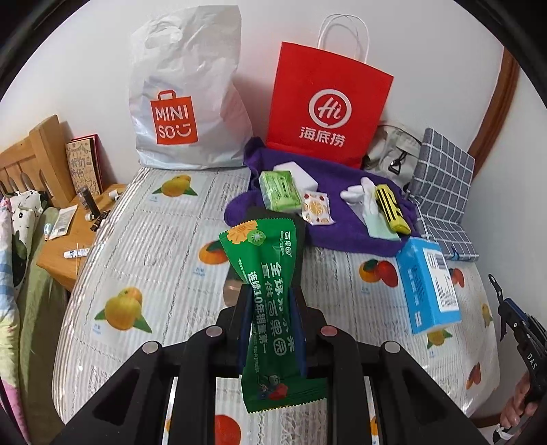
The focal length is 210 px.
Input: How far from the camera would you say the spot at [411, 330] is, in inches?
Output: Depth: 10.2in.
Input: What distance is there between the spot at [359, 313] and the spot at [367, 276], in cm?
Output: roughly 6.7cm
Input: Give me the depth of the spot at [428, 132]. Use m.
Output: Close to 0.325m.
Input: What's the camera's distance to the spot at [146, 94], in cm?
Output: It's about 24.8cm away.
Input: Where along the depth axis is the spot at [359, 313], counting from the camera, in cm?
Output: It's roughly 27.1cm from the lens.
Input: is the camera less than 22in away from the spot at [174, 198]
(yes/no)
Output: Yes
